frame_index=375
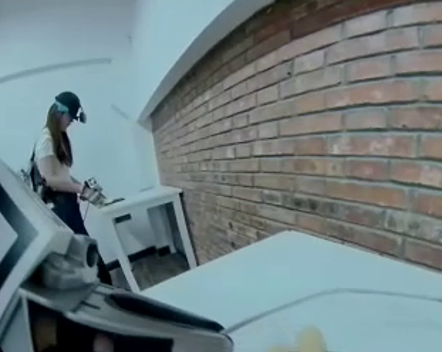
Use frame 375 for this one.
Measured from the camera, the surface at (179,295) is 13.2 in away.
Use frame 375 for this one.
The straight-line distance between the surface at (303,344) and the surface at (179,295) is 11.5 in.
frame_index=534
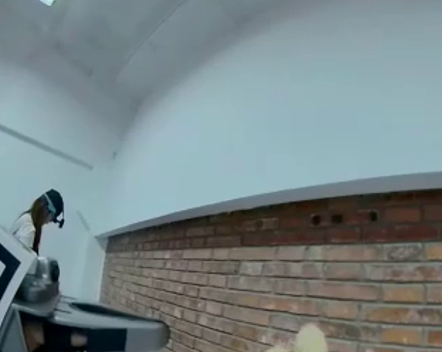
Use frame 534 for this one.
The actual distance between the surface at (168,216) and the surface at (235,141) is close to 19.6 in.
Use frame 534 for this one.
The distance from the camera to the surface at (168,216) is 44.4 in.
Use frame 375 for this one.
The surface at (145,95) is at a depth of 66.4 in.
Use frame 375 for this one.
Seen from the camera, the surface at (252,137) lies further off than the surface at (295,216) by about 6.4 in.
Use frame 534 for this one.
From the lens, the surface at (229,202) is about 31.8 in away.
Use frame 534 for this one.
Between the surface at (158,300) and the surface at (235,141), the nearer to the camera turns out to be the surface at (235,141).
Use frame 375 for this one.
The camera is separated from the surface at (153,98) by 64.1 in.
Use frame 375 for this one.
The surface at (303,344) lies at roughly 3.4 in from the camera.
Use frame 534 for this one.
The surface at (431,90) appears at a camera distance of 17.0 in.
